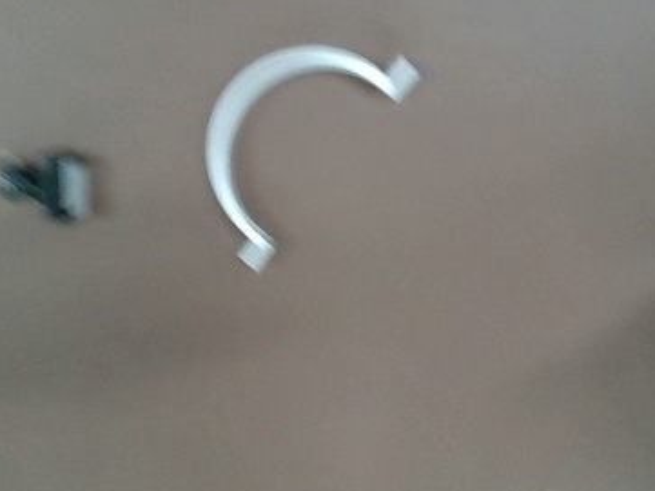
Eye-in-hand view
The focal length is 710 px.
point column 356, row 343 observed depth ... 60 cm.
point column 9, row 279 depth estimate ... 58 cm.
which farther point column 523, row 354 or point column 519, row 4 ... Point column 523, row 354.
